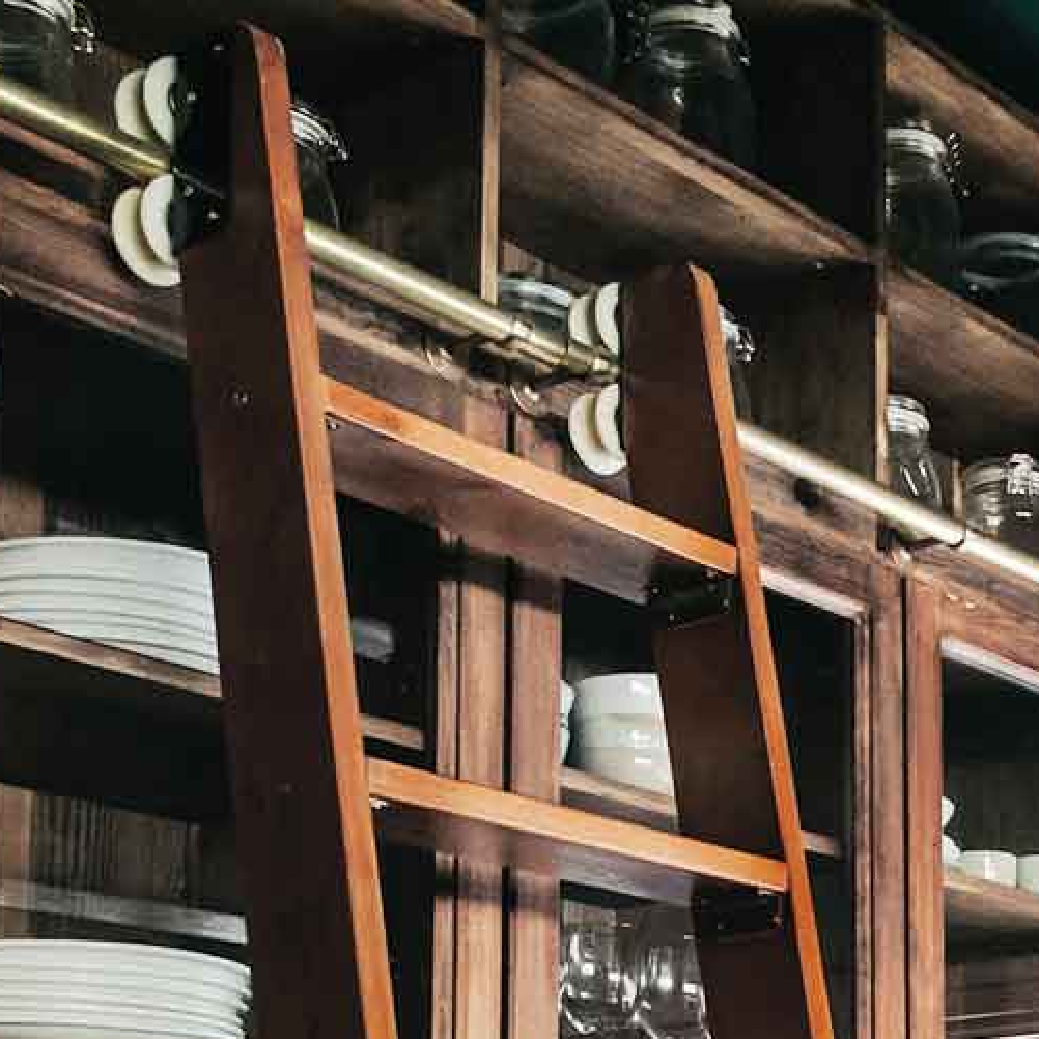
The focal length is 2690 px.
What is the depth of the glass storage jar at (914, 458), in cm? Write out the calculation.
Endpoints: (911, 396), (922, 504)
Real size ~ 11.2 cm
Size in the image = sqrt((922 - 911)**2 + (504 - 396)**2) = 109 px
Distance from the camera = focal length * real size / size in the image = 2690 * 11.2 / 109 = 276.4 cm
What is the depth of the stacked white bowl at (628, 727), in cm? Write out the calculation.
Endpoints: (622, 672), (622, 787)
Real size ~ 9.3 cm
Size in the image = 787 - 672 = 115 px
Distance from the camera = focal length * real size / size in the image = 2690 * 9.3 / 115 = 217.5 cm
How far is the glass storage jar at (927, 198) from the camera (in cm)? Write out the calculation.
Endpoints: (921, 118), (920, 272)
Real size ~ 16.6 cm
Size in the image = sqrt((921 - 920)**2 + (272 - 118)**2) = 154 px
Distance from the camera = focal length * real size / size in the image = 2690 * 16.6 / 154 = 290.0 cm
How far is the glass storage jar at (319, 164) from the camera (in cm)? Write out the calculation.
Endpoints: (315, 106), (332, 228)
Real size ~ 9.8 cm
Size in the image = sqrt((332 - 315)**2 + (228 - 106)**2) = 123 px
Distance from the camera = focal length * real size / size in the image = 2690 * 9.8 / 123 = 214.3 cm
